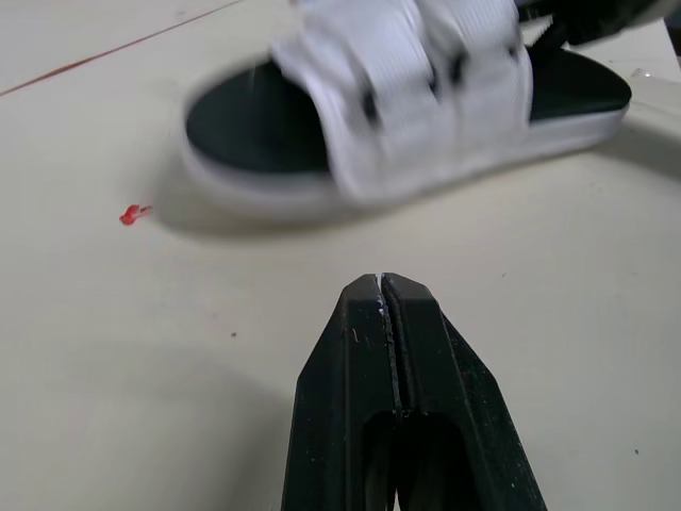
> Which is farther out, the surface at (303, 391) or the surface at (414, 137)?
A. the surface at (303, 391)
B. the surface at (414, 137)
B
> Depth estimate for the surface at (474, 118), please.
A. 0.090 m
B. 0.311 m
C. 0.167 m
C
> I want the one farther from the camera, the surface at (475, 197) or the surface at (302, 66).
A. the surface at (302, 66)
B. the surface at (475, 197)
B
> How far is the surface at (221, 254) from where the picture was taken?
A. 0.166 m
B. 0.081 m
A
> How far is the surface at (508, 119) from where the picture was taken?
A. 0.176 m
B. 0.578 m
C. 0.320 m
D. 1.047 m
A
> how far apart the surface at (475, 197) and the surface at (221, 254)
A. 0.121 m
B. 0.033 m
C. 0.063 m
D. 0.231 m
A
> Not the pixel distance, the real one: how far is the surface at (508, 119) from the surface at (303, 391)?
A. 0.291 m
B. 0.156 m
C. 1.012 m
D. 0.543 m
B
